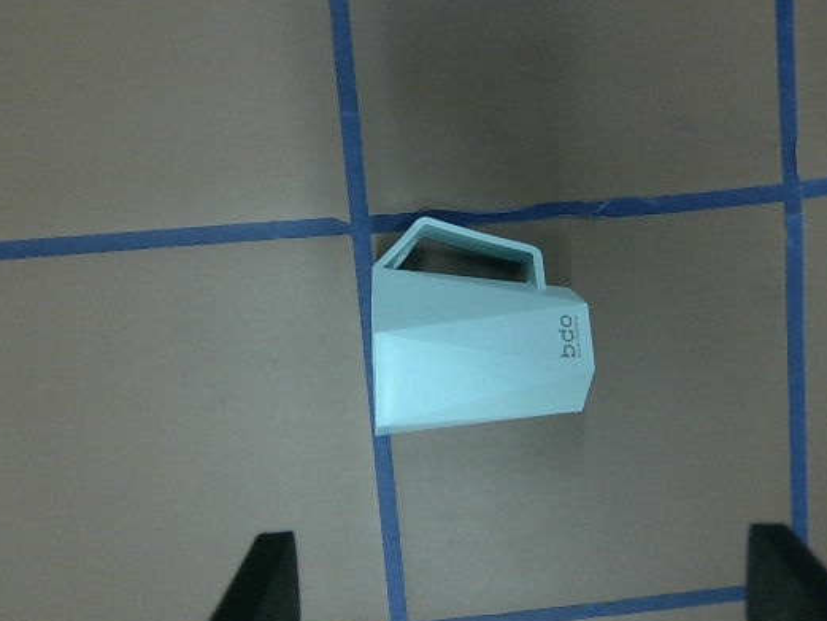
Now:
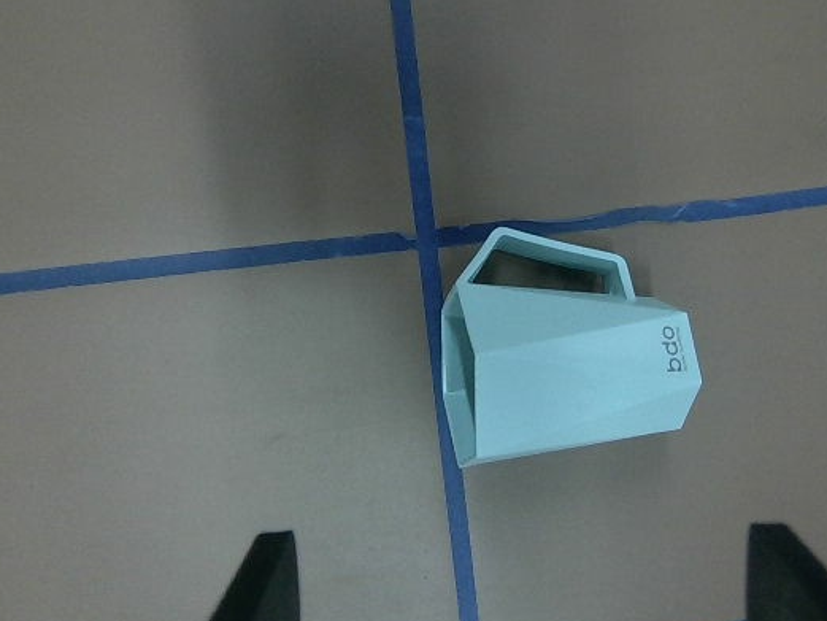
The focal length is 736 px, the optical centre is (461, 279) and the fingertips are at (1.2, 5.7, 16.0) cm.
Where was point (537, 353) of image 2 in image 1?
[437, 335]
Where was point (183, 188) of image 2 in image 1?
[141, 172]
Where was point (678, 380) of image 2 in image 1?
[572, 365]
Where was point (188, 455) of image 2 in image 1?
[144, 414]
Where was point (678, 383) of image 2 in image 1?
[573, 368]
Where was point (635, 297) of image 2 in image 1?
[545, 287]
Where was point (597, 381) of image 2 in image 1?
[494, 363]
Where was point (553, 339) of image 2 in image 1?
[453, 322]
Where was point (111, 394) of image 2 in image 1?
[77, 356]
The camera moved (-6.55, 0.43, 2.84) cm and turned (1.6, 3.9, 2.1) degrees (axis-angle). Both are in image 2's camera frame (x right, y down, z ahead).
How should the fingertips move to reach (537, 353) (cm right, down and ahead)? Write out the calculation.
Same point in image 1: (437, 335)
Lens distortion: small
Corrected for the turn = (437, 335) rotated by (-1.6, -3.9, -2.1) degrees = (389, 358)
Disparity in x = 389 − 537 = -148 px
Pixels from centre = 389 − 461 = -72 px
Depth = (focal length × move right − pixels from centre × move ahead) / disparity = (736 × (-6.55) − (-72) × 2.84) / (-148) = (-4820.8 − (-204.48)) / (-148) = -4616.32 / (-148) = 31.2 cm
Right of the camera = (x − centre x) × depth / focal length = (537 − 461) × 31.2 / 736 = 3.2 cm
Down from the camera = (y − centre y) × depth / focal length = (353 − 279) × 31.2 / 736 = 3.1 cm
From the fingertips = (right, down, depth) − fingertips = (3.2, 3.1, 31.2) − (1.2, 5.7, 16.0) = (2.0, -2.6, 15.2) cm
Between the fingers? no
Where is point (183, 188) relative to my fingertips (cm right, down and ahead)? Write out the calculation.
Same point in image 1: (141, 172)
Lens distortion: small
Corrected for the turn = (141, 172) rotated by (-1.6, -3.9, -2.1) degrees = (77, 203)
Disparity in x = 77 − 183 = -106 px
Pixels from centre = 77 − 461 = -384 px
Depth = (focal length × move right − pixels from centre × move ahead) / disparity = (736 × (-6.55) − (-384) × 2.84) / (-106) = (-4820.8 − (-1090.56)) / (-106) = -3730.24 / (-106) = 35.2 cm
Right of the camera = (x − centre x) × depth / focal length = (183 − 461) × 35.2 / 736 = -13.3 cm
Down from the camera = (y − centre y) × depth / focal length = (188 − 279) × 35.2 / 736 = -4.4 cm
From the fingertips = (right, down, depth) − fingertips = (-13.3, -4.4, 35.2) − (1.2, 5.7, 16.0) = (-14.5, -10.1, 19.2) cm
Between the fingers? no
